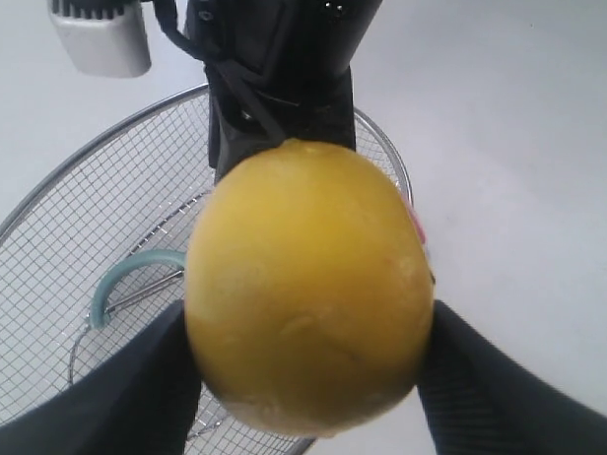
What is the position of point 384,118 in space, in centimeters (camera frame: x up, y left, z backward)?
(9.6, -7.2, -42.4)

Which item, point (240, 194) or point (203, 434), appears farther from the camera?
point (203, 434)

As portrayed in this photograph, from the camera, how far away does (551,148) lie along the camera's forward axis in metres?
0.426

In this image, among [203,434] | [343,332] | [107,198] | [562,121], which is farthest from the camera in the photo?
[562,121]

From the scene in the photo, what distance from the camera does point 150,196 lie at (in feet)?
1.115

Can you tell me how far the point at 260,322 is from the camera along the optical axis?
0.295 ft

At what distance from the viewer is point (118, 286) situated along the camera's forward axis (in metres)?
0.318

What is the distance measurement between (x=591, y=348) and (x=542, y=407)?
1.030 ft

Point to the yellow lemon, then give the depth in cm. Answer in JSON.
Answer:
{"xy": [307, 287], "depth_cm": 9.0}

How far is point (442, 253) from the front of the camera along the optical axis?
1.204 feet

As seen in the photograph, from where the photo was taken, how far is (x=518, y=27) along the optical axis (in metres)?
0.505

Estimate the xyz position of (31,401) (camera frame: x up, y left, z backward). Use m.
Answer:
(-0.100, 0.156, -0.286)

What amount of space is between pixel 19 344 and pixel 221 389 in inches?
10.28

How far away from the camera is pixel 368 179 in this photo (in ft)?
0.343

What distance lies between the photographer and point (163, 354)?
92mm

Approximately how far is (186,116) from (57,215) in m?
0.108

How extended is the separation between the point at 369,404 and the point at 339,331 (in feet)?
0.053

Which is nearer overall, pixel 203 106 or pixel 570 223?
pixel 203 106
